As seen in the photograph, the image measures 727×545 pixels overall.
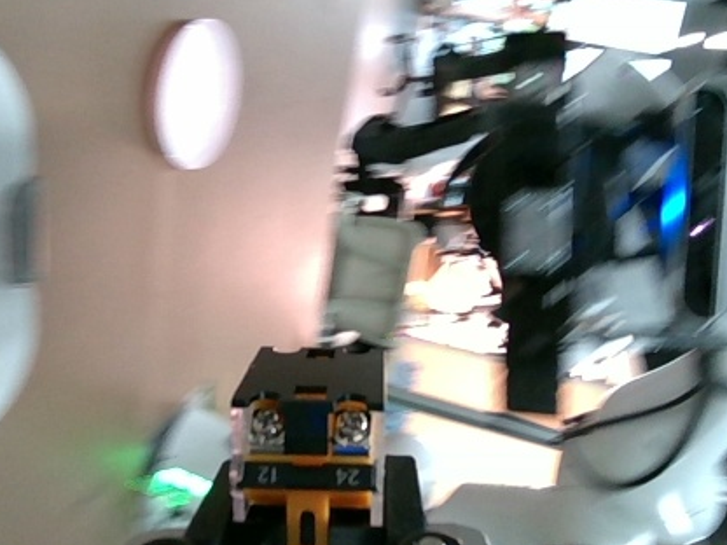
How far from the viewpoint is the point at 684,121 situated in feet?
0.952

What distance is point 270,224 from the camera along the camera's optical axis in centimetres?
124.5

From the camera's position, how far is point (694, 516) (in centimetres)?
46.1

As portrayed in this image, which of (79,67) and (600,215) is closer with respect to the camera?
(600,215)

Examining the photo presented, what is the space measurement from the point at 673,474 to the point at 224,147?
29.38 inches

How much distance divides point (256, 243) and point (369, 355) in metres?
1.064

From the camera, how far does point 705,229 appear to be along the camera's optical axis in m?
0.297

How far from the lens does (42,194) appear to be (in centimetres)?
63.5

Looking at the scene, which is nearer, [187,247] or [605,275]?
[605,275]

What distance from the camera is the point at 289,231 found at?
4.482ft

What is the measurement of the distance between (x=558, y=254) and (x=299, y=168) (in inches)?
42.62

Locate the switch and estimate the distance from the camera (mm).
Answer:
[306,462], 129 mm

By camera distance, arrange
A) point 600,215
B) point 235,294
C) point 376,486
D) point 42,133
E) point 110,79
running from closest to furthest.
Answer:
point 376,486 → point 600,215 → point 42,133 → point 110,79 → point 235,294

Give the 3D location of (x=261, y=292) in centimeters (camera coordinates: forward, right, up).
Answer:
(128.7, -19.4, -3.7)

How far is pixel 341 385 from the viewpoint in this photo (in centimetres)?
13.6

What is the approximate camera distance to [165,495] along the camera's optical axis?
3.120 ft

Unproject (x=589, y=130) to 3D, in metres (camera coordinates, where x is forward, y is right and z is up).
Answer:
(0.294, 0.099, 0.063)

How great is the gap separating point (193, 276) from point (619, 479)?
68.3cm
